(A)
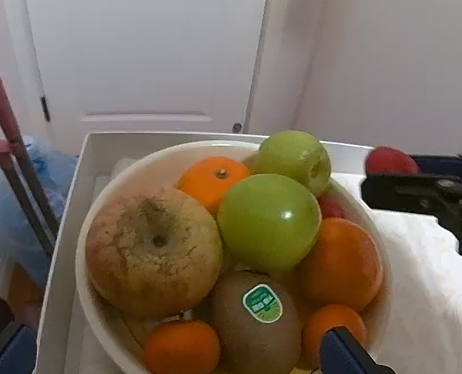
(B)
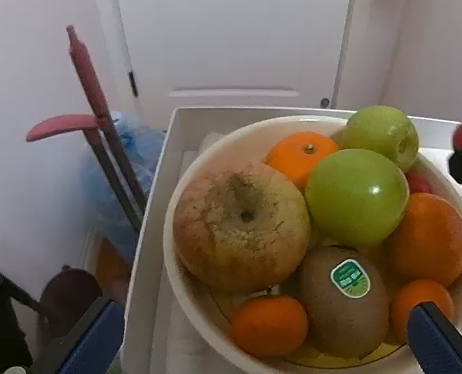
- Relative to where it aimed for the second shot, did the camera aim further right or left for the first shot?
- right
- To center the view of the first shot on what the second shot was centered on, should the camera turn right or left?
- left
